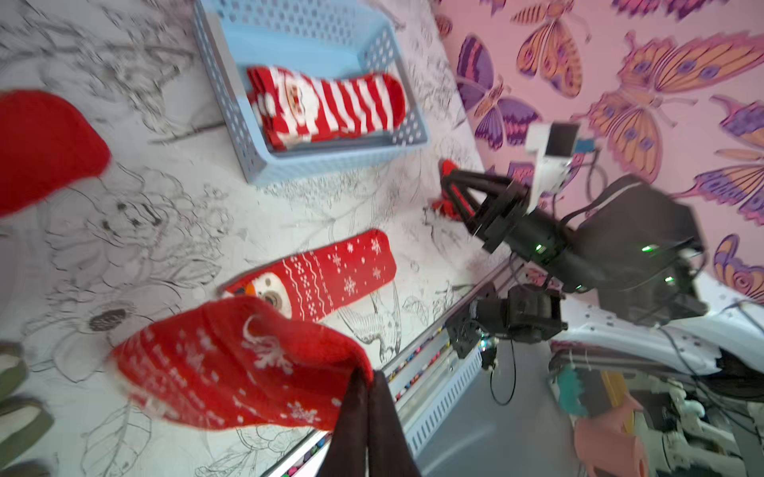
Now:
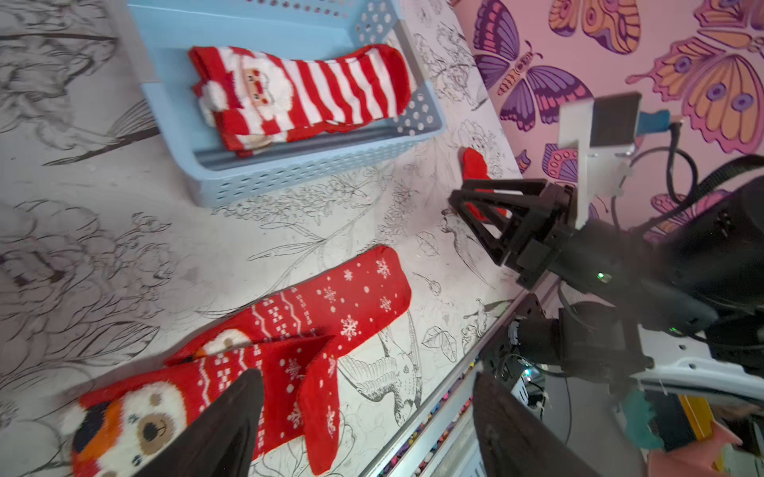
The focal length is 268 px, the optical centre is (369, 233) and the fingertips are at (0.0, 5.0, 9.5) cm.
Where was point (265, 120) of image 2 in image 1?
[299, 124]
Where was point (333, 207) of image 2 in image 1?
[341, 195]
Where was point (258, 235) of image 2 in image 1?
[287, 210]
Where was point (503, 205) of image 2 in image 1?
[481, 190]
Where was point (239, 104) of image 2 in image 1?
[282, 110]
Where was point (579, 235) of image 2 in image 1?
[528, 216]
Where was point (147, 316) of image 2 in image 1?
[213, 258]
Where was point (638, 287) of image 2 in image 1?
[561, 256]
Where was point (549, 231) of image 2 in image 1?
[510, 211]
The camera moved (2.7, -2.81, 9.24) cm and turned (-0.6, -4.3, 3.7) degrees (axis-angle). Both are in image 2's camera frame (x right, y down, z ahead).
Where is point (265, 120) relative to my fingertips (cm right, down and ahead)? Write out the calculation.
In image 1: (299, 124)
Lens distortion: small
With the camera's turn undone = (299, 124) rotated by (0.6, 4.3, -3.7) degrees = (313, 127)
Disparity in x = 313 - 265 = 48 px
Pixels from centre = 313 - 369 = -56 px
Depth = (focal length * move right - pixels from centre * move ahead) / disparity = (268 * 2.7 - (-56) * 9.24) / 48 = (723.6 - (-517.44)) / 48 = 1241.04 / 48 = 25.9 cm
Right of the camera: about -9.9 cm
Down from the camera: about -10.2 cm
Offset = (right, down, depth) - fingertips = (-9.9, -10.2, 25.9) - (0.0, 5.0, 9.5) = (-9.9, -15.2, 16.4) cm
If I closed now, would that point be between the fingertips? no
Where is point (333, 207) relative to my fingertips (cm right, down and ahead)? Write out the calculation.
In image 1: (341, 195)
Lens distortion: small
With the camera's turn undone = (341, 195) rotated by (0.6, 4.3, -3.7) degrees = (359, 194)
Disparity in x = 359 - 333 = 26 px
Pixels from centre = 359 - 369 = -10 px
Depth = (focal length * move right - pixels from centre * move ahead) / disparity = (268 * 2.7 - (-10) * 9.24) / 26 = (723.6 - (-92.4)) / 26 = 816 / 26 = 31.4 cm
Right of the camera = (x - centre x) * depth / focal length = (333 - 369) * 31.4 / 268 = -4.2 cm
Down from the camera = (y - centre y) * depth / focal length = (207 - 233) * 31.4 / 268 = -3.0 cm
Offset = (right, down, depth) - fingertips = (-4.2, -3.0, 31.4) - (0.0, 5.0, 9.5) = (-4.2, -8.0, 21.9) cm
If I closed now, would that point be between the fingertips? no
